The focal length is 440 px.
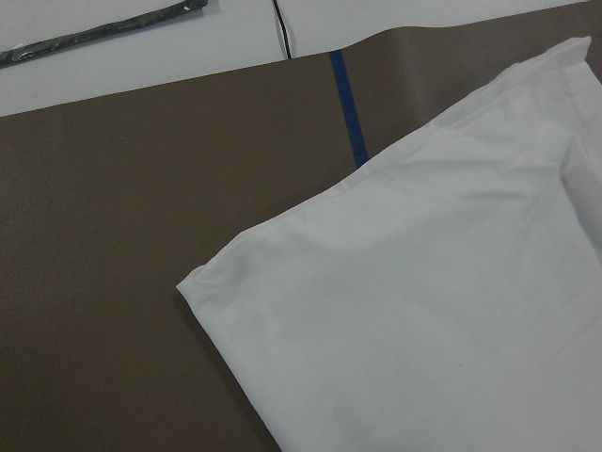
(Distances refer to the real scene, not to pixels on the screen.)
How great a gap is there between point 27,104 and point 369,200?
0.416 meters

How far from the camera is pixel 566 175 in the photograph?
1.026 feet

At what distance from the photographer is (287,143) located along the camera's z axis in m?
0.337

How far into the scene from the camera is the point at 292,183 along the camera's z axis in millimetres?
328

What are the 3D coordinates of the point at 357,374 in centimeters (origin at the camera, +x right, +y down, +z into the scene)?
(3.6, 9.4, 28.3)

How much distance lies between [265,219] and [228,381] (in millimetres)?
114

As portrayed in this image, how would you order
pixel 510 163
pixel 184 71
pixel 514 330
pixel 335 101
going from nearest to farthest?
pixel 514 330 → pixel 510 163 → pixel 335 101 → pixel 184 71

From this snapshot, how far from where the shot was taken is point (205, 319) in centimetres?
29.6

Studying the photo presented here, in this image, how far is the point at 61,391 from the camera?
11.56 inches

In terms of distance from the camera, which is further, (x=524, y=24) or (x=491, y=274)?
(x=524, y=24)

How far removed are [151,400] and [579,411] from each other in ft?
0.883

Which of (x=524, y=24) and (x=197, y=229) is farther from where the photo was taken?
(x=524, y=24)

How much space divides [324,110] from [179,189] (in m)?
0.128

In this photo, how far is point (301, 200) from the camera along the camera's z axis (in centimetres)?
32.3

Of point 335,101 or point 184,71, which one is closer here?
point 335,101

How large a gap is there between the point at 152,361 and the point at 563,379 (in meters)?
0.265

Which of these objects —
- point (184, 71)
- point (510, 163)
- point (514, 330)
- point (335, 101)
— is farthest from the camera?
point (184, 71)

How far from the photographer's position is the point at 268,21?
1.644ft

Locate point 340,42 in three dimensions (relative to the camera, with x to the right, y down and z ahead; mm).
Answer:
(43, -205, 482)

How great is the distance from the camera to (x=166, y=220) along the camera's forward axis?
0.326m

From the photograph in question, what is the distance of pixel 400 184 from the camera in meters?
0.320

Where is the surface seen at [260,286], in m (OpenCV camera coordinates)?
(-0.029, 0.041, 0.306)

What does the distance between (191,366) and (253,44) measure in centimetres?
36.1
